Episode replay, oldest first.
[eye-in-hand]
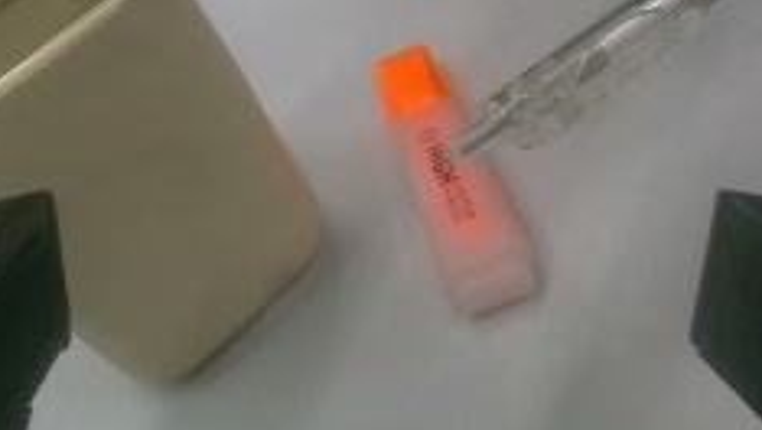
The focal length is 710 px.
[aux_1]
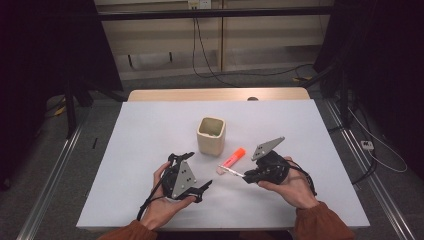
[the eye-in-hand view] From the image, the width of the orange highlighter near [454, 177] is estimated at 0.024 meters.
